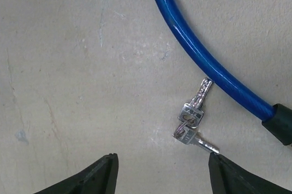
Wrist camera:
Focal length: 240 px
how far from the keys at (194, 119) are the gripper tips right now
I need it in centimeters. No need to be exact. 6 cm
